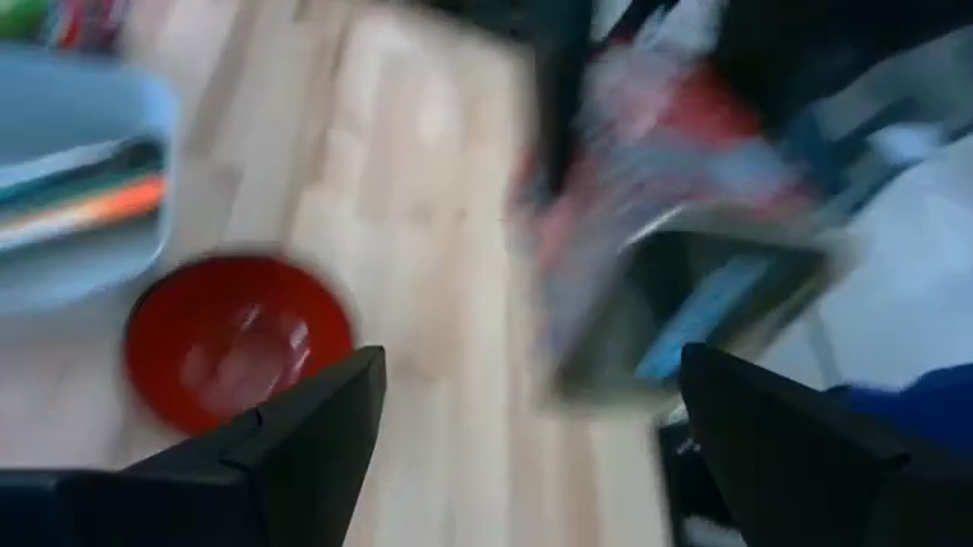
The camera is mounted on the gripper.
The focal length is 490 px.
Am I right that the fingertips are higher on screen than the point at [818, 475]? Yes.
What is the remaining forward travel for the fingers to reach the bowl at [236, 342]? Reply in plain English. Moving straight along its axis, the tool tip reaches the level of the bowl at [236, 342] after 16.0 cm.
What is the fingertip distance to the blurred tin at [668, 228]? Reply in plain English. Measured at the fingertips, my distance to the blurred tin at [668, 228] is 4.1 cm.
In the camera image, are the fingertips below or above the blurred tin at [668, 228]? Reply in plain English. The fingertips appear below the blurred tin at [668, 228] in the camera image.
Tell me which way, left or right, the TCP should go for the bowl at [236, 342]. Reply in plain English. Relative to the end effector, the bowl at [236, 342] falls on the left.
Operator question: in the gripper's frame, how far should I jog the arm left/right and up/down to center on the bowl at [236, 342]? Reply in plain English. Aligning the claw with the bowl at [236, 342] in gripper coordinates takes 15.9 cm to the left and 7.8 cm down.
